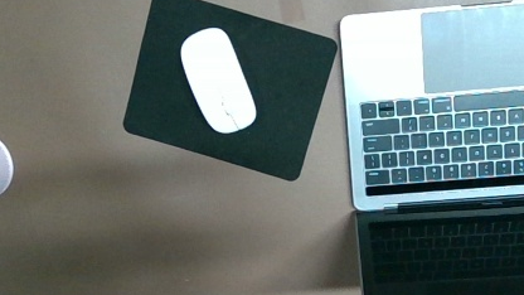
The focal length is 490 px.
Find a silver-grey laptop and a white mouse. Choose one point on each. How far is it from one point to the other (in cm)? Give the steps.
Silver-grey laptop: at (496, 102), depth ~ 51.4 cm
White mouse: at (210, 64), depth ~ 51.0 cm
Difference in the image plane ~ 30.3 cm
Depth difference = 51.4 - 51.0 = 0.4 cm
Distance = sqrt(difference in the image plane**2 + depth difference**2) = sqrt(30.3**2 + 0.4**2) = 30.3 cm
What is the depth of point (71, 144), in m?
0.554
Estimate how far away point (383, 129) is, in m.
0.526
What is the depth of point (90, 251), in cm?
57.5
